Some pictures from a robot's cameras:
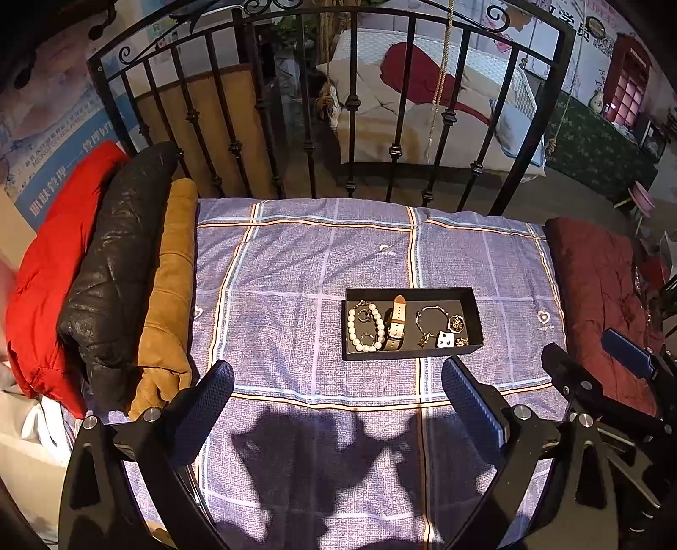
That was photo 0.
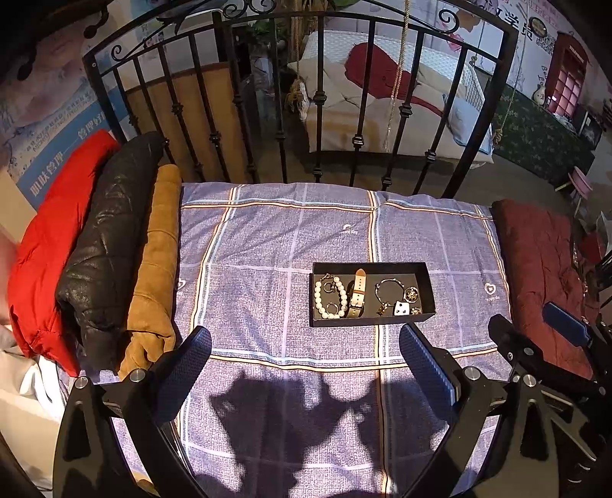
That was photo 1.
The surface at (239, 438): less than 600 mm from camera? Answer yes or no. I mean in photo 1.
Yes.
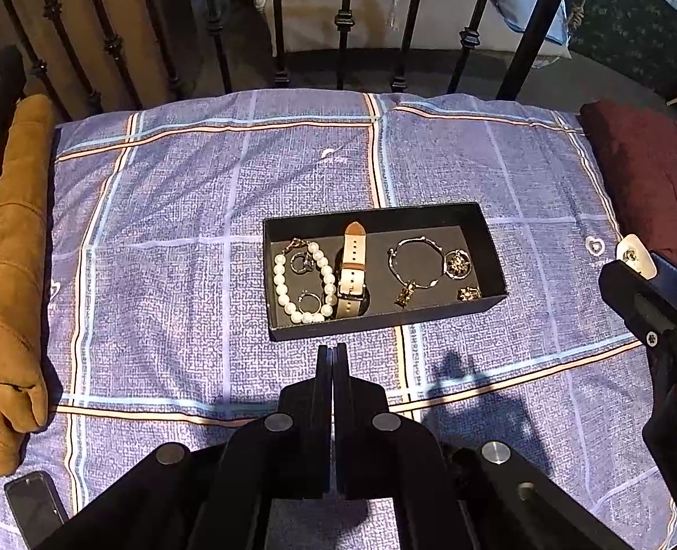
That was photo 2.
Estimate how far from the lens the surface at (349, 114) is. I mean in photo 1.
1013 mm.
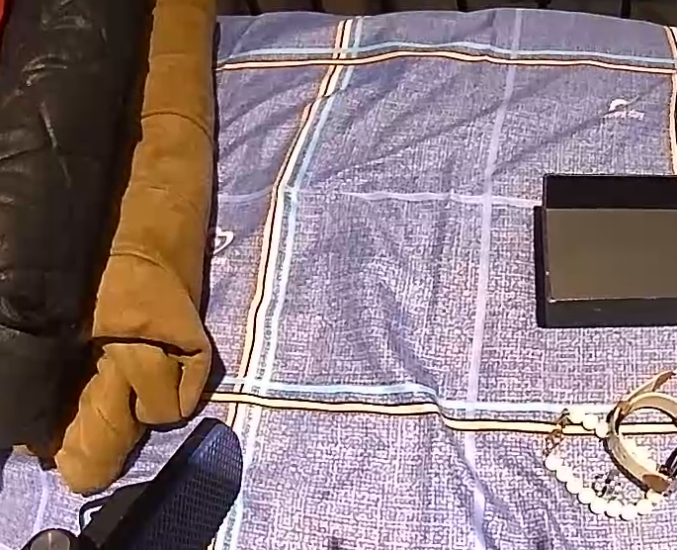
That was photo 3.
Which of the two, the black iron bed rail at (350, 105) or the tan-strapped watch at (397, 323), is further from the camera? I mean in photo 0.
The black iron bed rail.
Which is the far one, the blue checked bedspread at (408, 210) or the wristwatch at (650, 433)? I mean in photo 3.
The blue checked bedspread.
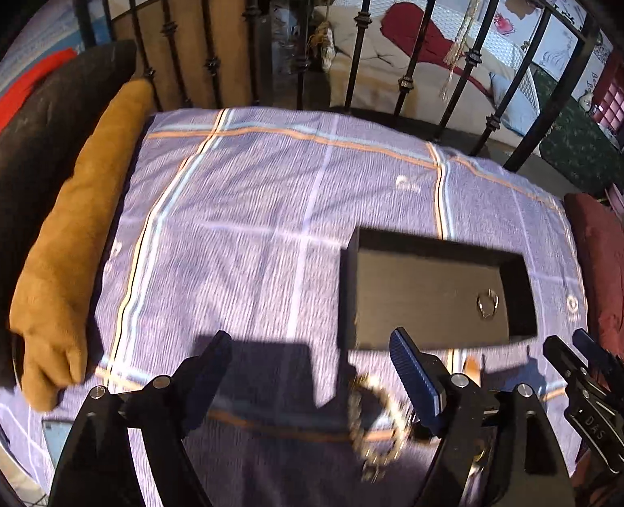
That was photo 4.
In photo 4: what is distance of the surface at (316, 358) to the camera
180 mm.
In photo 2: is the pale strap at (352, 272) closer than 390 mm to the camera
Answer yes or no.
Yes.
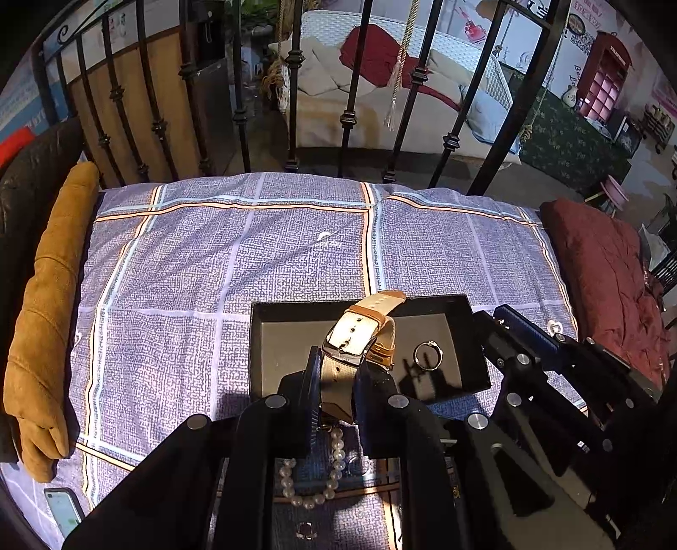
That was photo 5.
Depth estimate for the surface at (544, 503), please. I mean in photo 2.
50 mm.
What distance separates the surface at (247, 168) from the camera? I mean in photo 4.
263 mm.
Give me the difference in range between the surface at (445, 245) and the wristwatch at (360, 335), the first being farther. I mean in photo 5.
205 mm.
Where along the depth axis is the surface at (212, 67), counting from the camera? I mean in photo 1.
450 mm.
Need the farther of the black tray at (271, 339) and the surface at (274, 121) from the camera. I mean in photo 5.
The surface at (274, 121).
